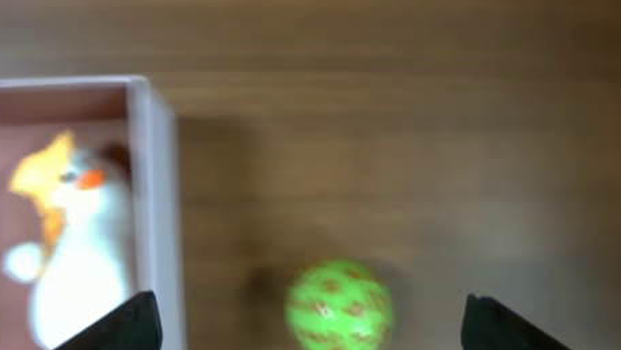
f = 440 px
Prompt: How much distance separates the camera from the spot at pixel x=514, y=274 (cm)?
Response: Close to 34.6 centimeters.

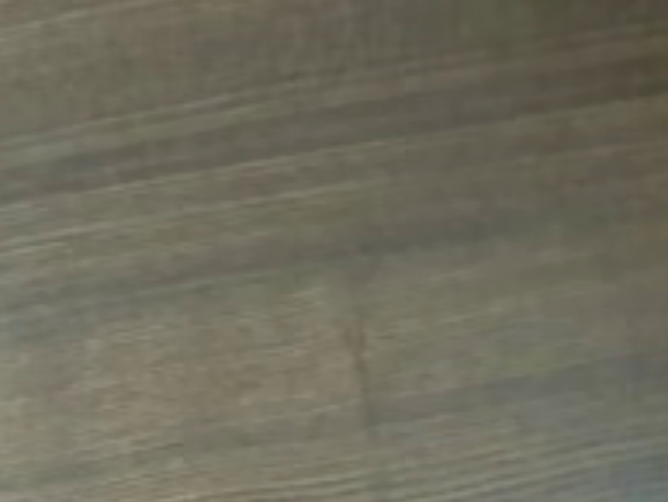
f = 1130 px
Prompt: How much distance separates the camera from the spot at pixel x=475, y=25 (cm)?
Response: Close to 42.9 centimeters.

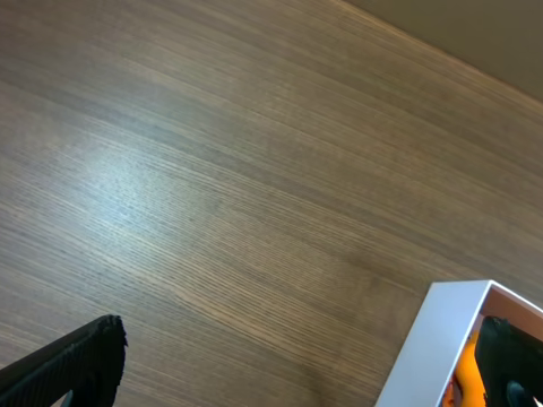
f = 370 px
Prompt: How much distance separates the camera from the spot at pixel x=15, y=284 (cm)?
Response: Close to 33.1 centimeters.

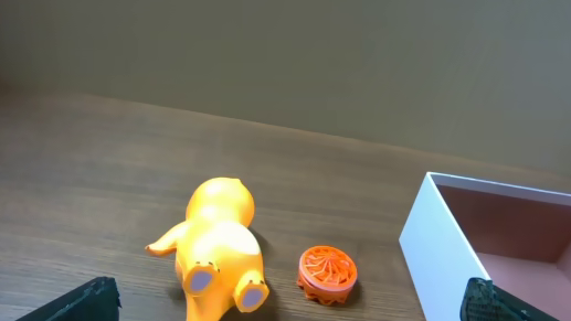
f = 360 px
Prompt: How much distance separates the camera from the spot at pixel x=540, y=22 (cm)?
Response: Close to 52.5 centimeters.

